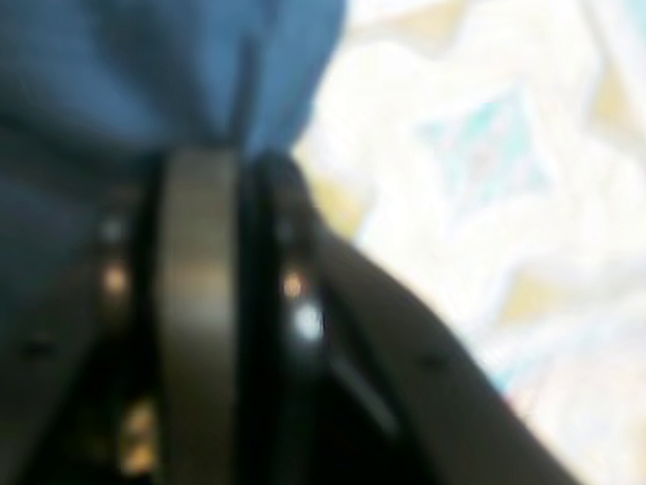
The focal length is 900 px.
| depth at the surface at 470,474 | 69 mm |
| viewer distance to the surface at 578,141 | 214 mm |
| depth of the surface at 31,361 | 81 mm |
